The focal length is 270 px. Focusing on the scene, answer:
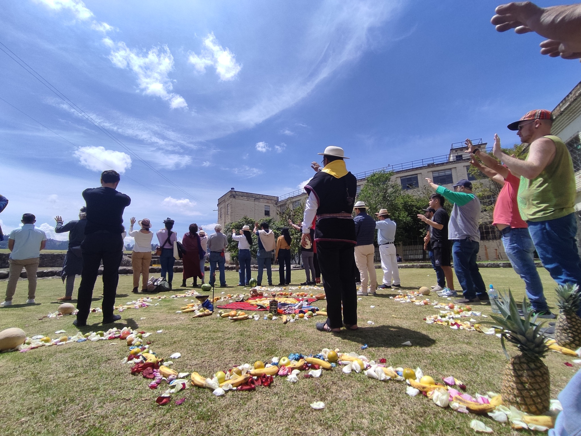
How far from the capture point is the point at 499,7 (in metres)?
1.55

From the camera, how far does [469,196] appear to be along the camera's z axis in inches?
209

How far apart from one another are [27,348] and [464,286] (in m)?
6.57

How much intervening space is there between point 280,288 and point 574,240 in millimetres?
6609

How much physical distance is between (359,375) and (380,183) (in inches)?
1393

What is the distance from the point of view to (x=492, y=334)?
10.3 ft

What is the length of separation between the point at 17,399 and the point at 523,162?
185 inches

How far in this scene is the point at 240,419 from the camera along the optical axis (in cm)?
162

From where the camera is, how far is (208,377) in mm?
2158

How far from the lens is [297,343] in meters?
2.95

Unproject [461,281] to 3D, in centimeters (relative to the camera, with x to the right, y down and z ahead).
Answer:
(327, 121, 519)

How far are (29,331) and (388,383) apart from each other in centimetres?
456

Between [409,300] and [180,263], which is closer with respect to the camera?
[409,300]

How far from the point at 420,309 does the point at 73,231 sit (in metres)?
7.90

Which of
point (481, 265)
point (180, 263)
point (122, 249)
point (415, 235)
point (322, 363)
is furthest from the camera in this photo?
point (415, 235)

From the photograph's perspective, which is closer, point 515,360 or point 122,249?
point 515,360

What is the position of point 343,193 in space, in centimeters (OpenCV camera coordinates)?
(70, -33, 362)

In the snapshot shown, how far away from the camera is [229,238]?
39.3 metres

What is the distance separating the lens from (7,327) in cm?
389

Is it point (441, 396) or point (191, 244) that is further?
point (191, 244)

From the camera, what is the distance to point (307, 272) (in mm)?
9039

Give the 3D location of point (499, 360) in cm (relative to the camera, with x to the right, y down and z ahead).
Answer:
(185, 126, 240)

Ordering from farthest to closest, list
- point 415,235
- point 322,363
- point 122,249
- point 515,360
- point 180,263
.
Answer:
point 415,235
point 180,263
point 122,249
point 322,363
point 515,360
